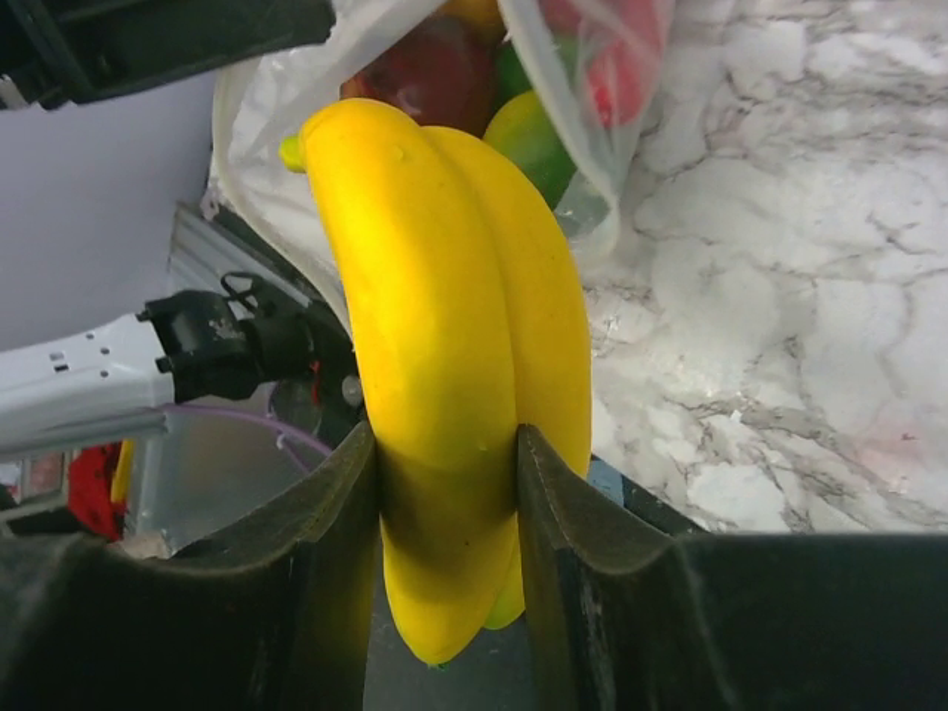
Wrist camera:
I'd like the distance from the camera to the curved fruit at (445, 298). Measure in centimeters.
Maybe 12.1 cm.
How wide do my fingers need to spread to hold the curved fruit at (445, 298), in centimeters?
About 3.4 cm, judging by the image.
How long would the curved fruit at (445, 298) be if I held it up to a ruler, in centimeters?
I'd guess 13.5 cm.
